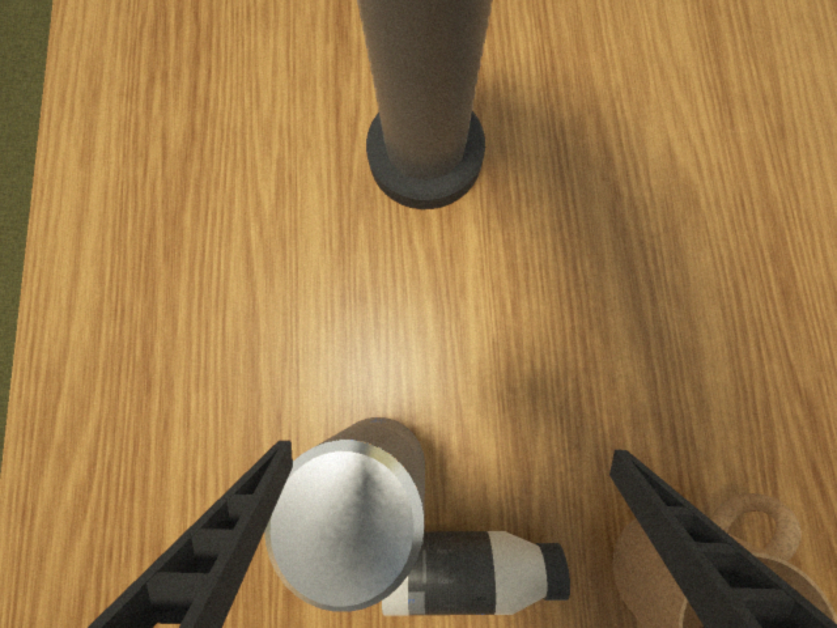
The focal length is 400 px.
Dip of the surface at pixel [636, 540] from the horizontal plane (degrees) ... 88
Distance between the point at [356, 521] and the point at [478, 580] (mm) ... 112
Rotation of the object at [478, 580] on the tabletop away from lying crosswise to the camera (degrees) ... 1
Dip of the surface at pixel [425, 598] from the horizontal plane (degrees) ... 14
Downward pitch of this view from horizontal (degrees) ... 80
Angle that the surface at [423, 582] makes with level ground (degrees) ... 8
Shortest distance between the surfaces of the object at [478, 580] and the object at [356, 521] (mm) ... 5
